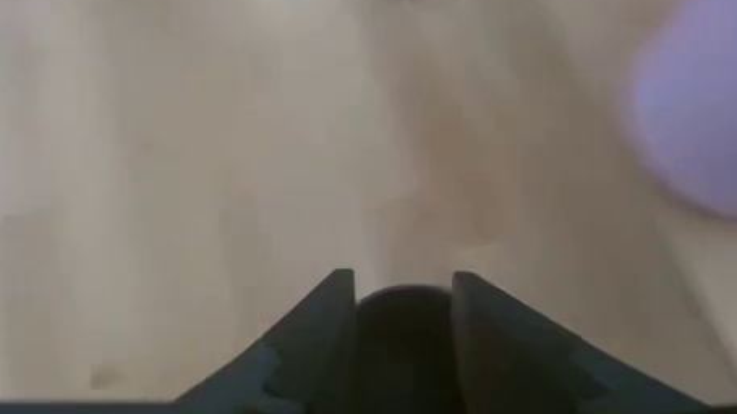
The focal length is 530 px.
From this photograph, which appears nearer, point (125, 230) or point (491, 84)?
point (125, 230)

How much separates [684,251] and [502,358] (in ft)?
1.04

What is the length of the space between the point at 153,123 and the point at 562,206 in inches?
11.22

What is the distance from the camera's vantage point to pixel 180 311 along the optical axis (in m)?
0.32

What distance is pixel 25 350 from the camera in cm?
31.0

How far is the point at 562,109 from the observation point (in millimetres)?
370

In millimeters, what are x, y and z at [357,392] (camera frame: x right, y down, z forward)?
(-4, 65, 183)

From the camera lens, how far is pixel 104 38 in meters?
0.39

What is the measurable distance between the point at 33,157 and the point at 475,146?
30.3cm

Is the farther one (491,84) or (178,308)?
(491,84)

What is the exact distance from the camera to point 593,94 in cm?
37.4

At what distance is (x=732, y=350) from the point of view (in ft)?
1.03

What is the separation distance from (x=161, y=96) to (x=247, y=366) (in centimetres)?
34.8

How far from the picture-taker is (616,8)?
39.9cm

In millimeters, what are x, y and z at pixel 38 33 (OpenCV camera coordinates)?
(-248, -131, 389)

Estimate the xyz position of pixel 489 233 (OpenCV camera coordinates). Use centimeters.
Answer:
(7.8, 1.7, 33.8)

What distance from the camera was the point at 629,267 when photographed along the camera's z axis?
33.1 centimetres

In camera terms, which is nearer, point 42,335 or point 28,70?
point 42,335

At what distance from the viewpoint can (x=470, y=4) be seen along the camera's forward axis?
1.316ft

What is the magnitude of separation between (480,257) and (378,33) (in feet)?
0.60

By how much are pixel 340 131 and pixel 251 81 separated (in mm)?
76
